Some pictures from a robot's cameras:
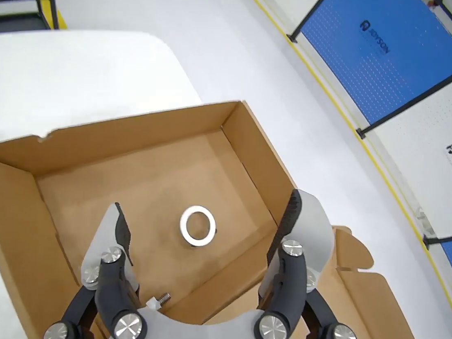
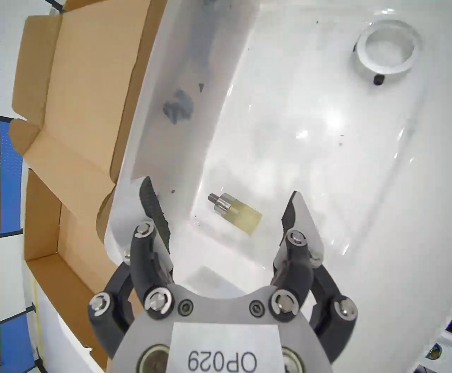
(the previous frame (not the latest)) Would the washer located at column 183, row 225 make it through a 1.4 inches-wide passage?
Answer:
nope
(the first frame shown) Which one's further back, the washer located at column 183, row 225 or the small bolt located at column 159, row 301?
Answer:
the washer
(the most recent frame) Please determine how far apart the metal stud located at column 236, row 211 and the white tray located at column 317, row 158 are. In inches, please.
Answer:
around 3.7 inches
